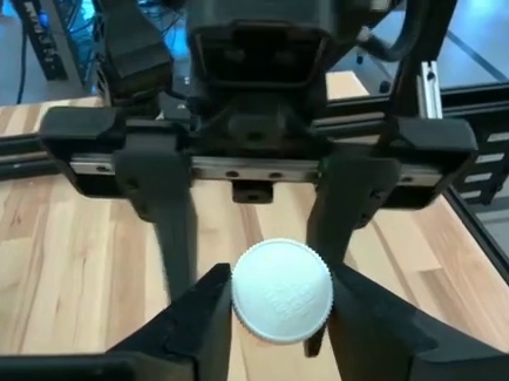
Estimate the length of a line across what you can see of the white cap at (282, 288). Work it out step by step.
True size ≈ 2.6 cm
Edge pixels: (282, 239), (282, 344)
Size in the image = 344 − 239 = 105 px
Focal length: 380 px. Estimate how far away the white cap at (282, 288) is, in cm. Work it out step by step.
Depth = focal length × true size / size in the image = 380 × 2.6 / 105 = 9.4 cm
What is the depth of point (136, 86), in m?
0.438
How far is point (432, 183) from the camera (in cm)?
17.6
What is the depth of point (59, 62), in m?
2.198
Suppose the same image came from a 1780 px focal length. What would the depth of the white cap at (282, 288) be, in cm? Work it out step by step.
Depth = focal length × true size / size in the image = 1780 × 2.6 / 105 = 44.1 cm
